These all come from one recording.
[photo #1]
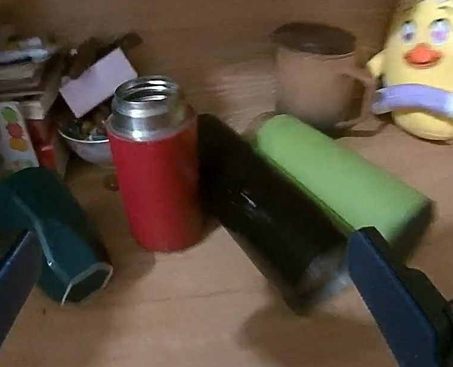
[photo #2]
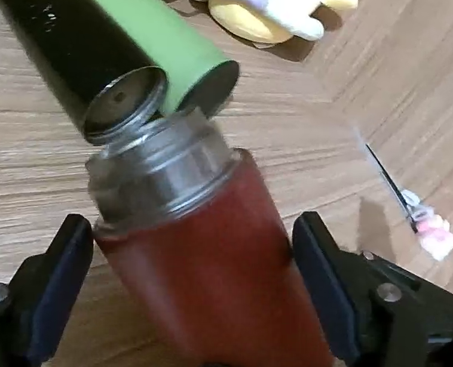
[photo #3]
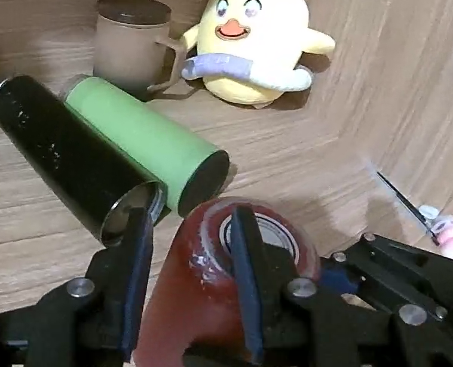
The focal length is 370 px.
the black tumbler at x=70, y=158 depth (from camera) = 26 cm.
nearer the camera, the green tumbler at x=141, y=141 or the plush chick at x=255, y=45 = The green tumbler.
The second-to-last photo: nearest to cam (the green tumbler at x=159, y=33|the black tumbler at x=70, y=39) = The black tumbler.
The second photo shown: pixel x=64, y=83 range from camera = 19 cm.
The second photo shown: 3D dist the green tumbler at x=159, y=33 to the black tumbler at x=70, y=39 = 7 cm.
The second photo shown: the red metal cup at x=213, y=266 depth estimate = 11 cm.
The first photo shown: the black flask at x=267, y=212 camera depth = 24 cm.
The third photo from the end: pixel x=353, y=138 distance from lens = 42 cm.
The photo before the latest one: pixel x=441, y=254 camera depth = 35 cm.
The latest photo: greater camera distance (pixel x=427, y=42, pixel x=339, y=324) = Pixel x=427, y=42.
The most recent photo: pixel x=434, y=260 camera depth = 18 cm.
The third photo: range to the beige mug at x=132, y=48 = 38 cm.
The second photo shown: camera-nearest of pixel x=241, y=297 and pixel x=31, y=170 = Pixel x=241, y=297.
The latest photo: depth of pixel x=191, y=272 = 12 cm.
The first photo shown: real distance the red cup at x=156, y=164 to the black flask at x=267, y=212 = 8 cm.
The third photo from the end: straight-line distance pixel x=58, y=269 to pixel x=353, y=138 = 34 cm.
